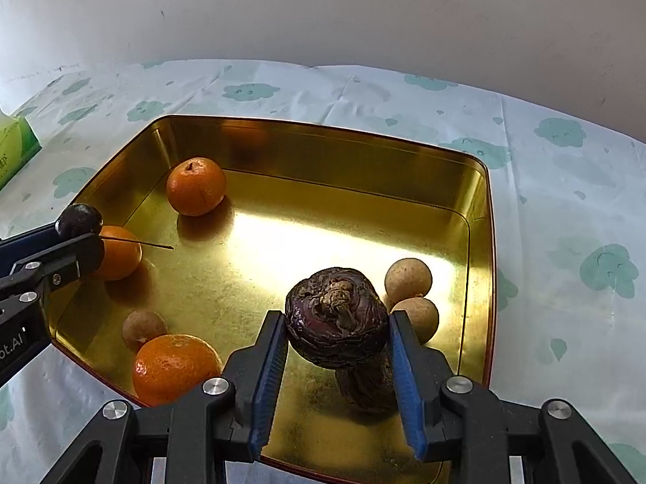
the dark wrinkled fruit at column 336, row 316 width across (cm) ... 3.3
